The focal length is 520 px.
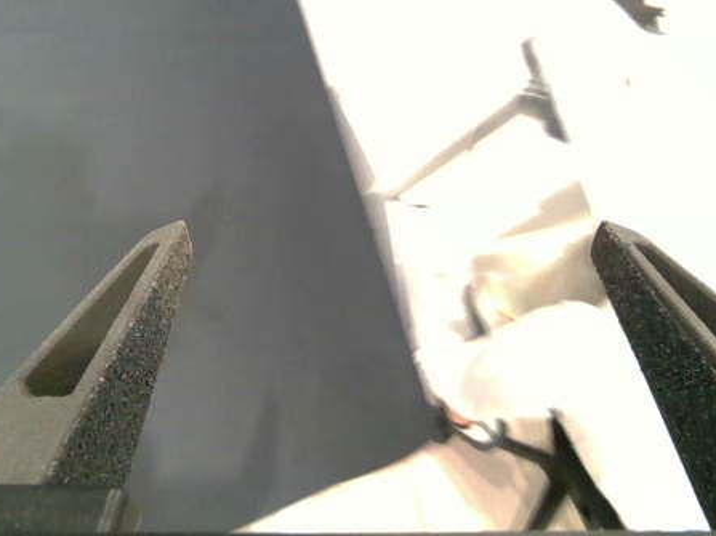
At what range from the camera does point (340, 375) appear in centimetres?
40.3

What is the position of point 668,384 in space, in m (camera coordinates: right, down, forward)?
(0.057, 0.021, 0.097)

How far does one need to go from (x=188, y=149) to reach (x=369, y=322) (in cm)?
19.5

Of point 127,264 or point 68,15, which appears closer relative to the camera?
point 127,264

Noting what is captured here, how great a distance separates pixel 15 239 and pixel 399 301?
0.28 meters

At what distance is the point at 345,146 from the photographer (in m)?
0.46

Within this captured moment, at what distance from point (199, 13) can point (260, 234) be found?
0.19 m

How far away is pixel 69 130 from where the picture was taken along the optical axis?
0.35 meters

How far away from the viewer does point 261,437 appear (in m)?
0.36

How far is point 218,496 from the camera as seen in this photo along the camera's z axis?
1.122ft

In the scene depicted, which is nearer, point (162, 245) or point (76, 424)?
point (76, 424)

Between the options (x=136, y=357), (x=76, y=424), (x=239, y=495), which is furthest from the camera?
(x=239, y=495)

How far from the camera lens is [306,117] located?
444mm

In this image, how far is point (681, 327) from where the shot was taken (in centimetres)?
9.2

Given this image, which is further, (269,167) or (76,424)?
(269,167)

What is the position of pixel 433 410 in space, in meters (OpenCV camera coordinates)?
(0.062, 0.118, 0.435)

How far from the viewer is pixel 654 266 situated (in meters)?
0.11

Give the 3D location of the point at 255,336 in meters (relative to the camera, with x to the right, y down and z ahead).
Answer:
(-0.075, 0.050, 0.379)

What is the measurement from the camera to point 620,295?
0.11 metres

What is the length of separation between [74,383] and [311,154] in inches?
14.65

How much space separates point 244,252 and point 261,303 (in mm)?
41

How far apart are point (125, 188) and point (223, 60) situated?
0.455 ft

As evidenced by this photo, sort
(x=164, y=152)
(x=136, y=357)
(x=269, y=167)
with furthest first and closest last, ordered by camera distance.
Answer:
(x=269, y=167), (x=164, y=152), (x=136, y=357)
